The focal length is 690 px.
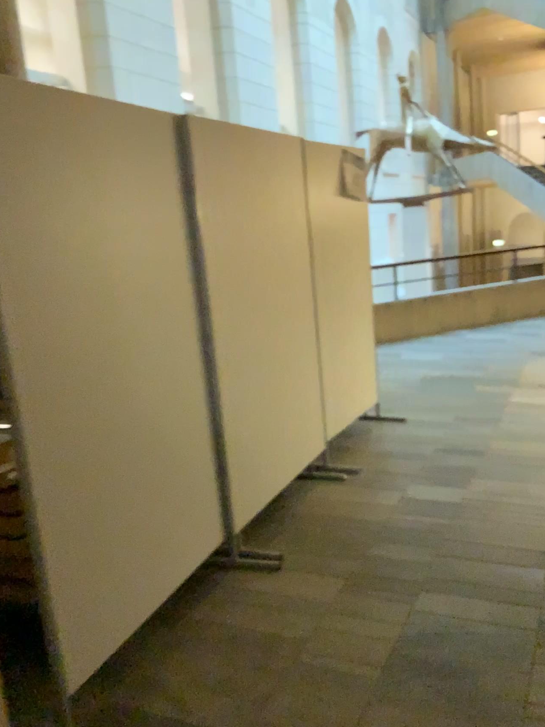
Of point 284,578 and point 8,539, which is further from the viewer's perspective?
point 284,578

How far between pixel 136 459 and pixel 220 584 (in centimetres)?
80

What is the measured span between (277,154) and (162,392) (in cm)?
161

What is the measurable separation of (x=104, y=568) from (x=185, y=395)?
0.77m

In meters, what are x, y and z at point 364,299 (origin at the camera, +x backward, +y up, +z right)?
(-4.88, 0.45, 0.65)

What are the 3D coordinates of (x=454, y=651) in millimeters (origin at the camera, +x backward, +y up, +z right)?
(-2345, -983, 620)

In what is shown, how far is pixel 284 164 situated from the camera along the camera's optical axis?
3687 mm

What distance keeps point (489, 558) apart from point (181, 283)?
1.74m

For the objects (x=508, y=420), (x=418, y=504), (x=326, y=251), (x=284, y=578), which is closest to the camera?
(x=284, y=578)

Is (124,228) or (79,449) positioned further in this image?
(124,228)

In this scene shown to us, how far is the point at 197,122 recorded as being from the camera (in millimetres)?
2848

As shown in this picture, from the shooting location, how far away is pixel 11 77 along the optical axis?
6.39ft

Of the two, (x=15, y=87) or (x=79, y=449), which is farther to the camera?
(x=79, y=449)

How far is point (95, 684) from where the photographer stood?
2.33 meters

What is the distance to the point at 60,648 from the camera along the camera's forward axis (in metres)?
2.05

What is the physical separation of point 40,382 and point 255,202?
1.69 meters

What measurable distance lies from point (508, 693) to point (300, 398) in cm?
203

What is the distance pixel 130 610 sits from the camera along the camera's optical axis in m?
2.41

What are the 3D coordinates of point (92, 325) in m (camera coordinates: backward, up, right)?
(-2.22, 0.12, -0.58)

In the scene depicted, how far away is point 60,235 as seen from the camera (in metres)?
2.08

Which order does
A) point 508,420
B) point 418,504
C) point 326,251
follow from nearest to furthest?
point 418,504, point 326,251, point 508,420

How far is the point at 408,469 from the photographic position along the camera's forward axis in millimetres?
4053

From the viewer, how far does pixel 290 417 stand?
148 inches
